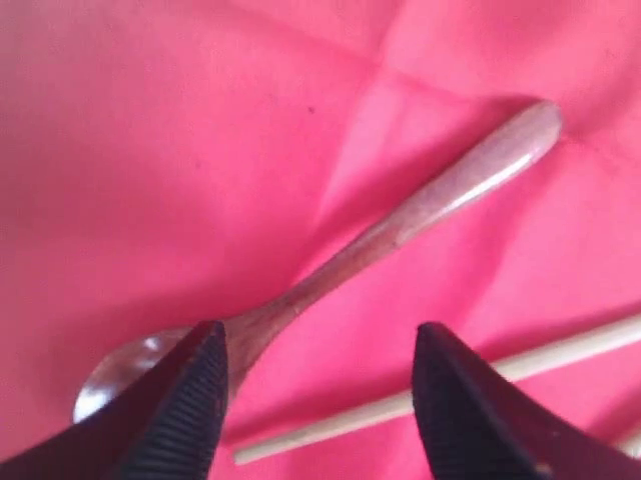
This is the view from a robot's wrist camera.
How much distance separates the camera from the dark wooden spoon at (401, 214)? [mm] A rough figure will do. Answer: 154
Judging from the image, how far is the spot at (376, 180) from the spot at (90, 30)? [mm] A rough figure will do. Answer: 106
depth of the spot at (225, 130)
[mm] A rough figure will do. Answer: 162
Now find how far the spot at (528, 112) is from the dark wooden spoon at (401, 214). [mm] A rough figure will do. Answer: 49
